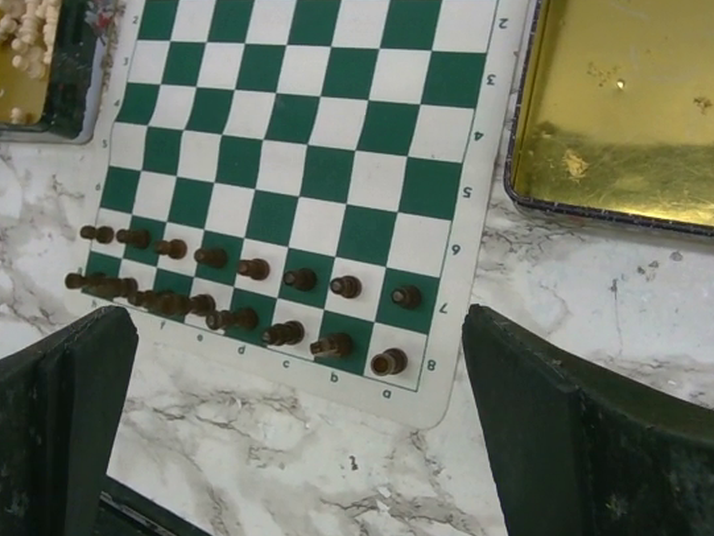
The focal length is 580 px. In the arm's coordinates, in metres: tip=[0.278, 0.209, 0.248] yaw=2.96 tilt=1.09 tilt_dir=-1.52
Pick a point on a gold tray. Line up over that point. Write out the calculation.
Gold tray: at (696, 119)
Where the gripper would land: (459, 330)
Gap right in the picture ≈ 0.136 m
Gap up in the picture ≈ 0.113 m
Picture right, in the arm's axes = (cos(yaw), sin(yaw)) = (cos(2.96), sin(2.96)) = (-0.984, 0.181)
Picture up, in the arm's axes = (-sin(yaw), cos(yaw)) = (-0.181, -0.984)
Move = gap right × picture right + gap up × picture up = 0.136 × (-0.984, 0.181) + 0.113 × (-0.181, -0.984) = (-0.154, -0.087) m
Goal = tip + move = (0.278, 0.209) + (-0.154, -0.087) = (0.124, 0.122) m
Distance to move = √((-0.154)² + (-0.087)²) = 0.177 m
Lined up before the move (within 0.02 m)? 0.177 ≥ 0.02, so no
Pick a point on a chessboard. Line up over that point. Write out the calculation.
Chessboard: at (298, 128)
Where the gripper would land: (459, 330)
Gap right in the picture ≈ -0.107 m
Gap up in the picture ≈ 0.146 m
Picture right, in the arm's axes = (cos(yaw), sin(yaw)) = (cos(2.96), sin(2.96)) = (-0.984, 0.181)
Picture up, in the arm's axes = (-sin(yaw), cos(yaw)) = (-0.181, -0.984)
Move = gap right × picture right + gap up × picture up = -0.107 × (-0.984, 0.181) + 0.146 × (-0.181, -0.984) = (0.079, -0.163) m
Goal = tip + move = (0.278, 0.209) + (0.079, -0.163) = (0.357, 0.046) m
Distance to move = √(0.079² + (-0.163)²) = 0.181 m
Lined up before the move (within 0.02 m)? 0.181 ≥ 0.02, so no
